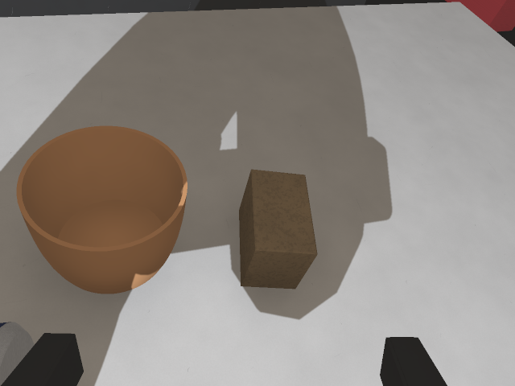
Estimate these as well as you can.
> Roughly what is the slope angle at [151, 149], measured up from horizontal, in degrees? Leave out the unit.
89
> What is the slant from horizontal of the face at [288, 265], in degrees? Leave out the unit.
90
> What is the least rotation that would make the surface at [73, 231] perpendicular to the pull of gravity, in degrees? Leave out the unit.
0
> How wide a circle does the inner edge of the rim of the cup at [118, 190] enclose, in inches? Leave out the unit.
3.2
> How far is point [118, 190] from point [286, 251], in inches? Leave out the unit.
5.0
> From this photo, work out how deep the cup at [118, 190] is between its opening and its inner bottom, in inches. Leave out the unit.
2.4
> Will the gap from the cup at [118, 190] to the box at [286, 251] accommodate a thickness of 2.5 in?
No.
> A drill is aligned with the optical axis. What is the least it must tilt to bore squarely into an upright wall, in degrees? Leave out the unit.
50
